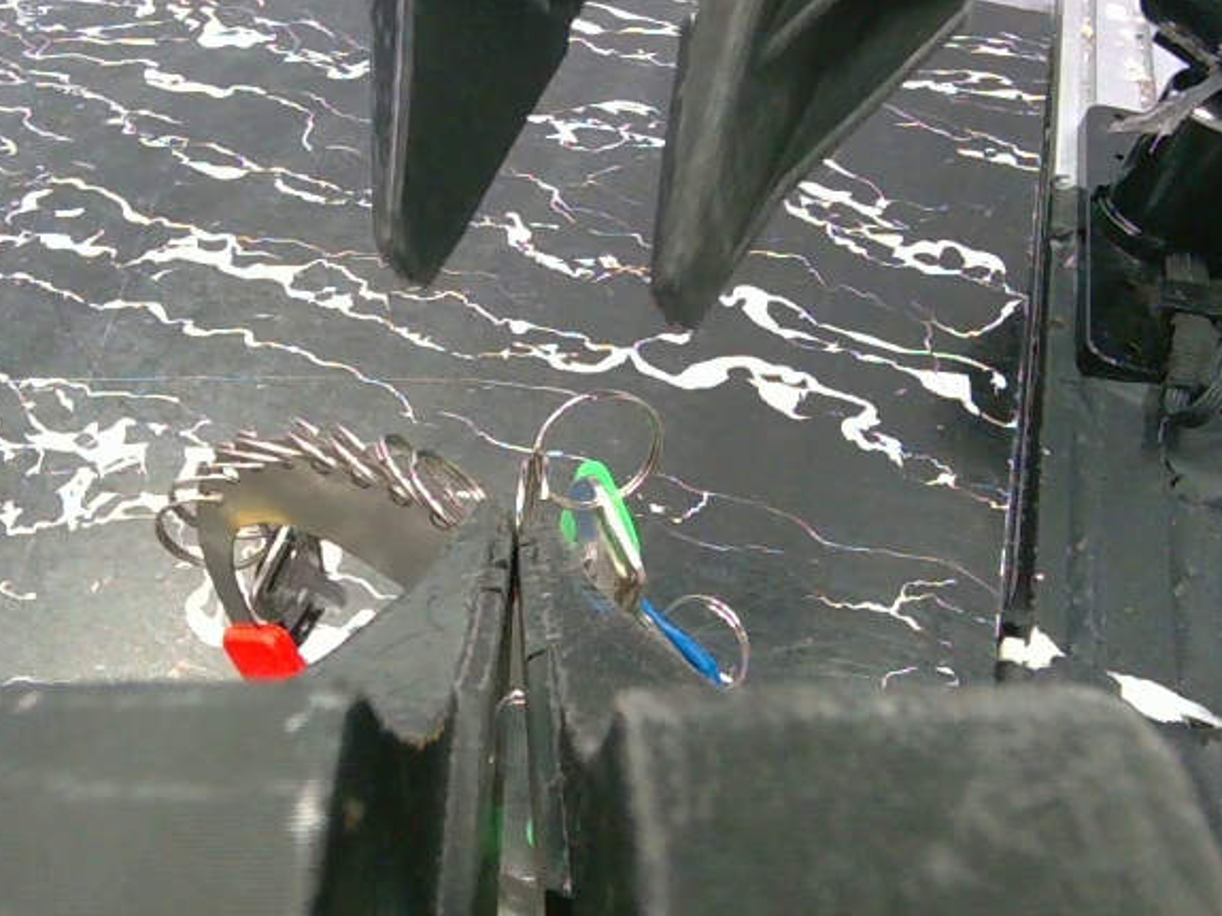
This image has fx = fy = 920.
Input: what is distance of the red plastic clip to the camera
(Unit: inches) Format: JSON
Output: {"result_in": 7.4}
